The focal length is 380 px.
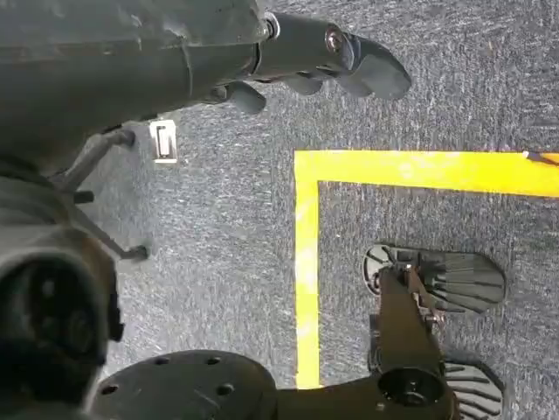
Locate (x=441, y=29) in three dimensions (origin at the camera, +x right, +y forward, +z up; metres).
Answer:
(0.259, 0.585, 0.289)

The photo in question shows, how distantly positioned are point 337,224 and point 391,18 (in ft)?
1.303

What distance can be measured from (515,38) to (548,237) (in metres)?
0.293

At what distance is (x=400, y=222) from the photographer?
2.258ft

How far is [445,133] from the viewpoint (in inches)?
23.97

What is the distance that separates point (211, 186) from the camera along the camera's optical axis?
108.0cm

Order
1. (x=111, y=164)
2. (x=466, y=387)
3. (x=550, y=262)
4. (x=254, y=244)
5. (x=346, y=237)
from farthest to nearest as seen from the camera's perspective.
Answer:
(x=111, y=164) > (x=254, y=244) > (x=346, y=237) > (x=466, y=387) > (x=550, y=262)

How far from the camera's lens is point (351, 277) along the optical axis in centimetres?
79.2

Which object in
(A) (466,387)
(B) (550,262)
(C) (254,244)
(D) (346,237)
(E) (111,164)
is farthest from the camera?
(E) (111,164)

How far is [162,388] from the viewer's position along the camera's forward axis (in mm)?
213

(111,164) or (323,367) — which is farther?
(111,164)

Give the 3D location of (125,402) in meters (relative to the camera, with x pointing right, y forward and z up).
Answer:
(-0.080, 0.203, -0.101)

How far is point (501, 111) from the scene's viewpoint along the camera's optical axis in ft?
1.779

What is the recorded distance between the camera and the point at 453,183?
61.1cm

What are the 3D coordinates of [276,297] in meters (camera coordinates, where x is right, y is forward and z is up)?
(-0.006, 0.972, -0.224)

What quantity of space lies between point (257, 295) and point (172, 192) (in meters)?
0.446

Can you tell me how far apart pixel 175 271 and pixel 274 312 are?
18.09 inches

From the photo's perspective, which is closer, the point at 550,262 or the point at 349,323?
the point at 550,262

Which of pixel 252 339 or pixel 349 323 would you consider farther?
pixel 252 339

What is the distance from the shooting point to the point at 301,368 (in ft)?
3.125

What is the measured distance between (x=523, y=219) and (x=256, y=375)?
1.673 feet

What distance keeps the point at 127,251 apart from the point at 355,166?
102.5cm

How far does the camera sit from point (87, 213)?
1692 mm
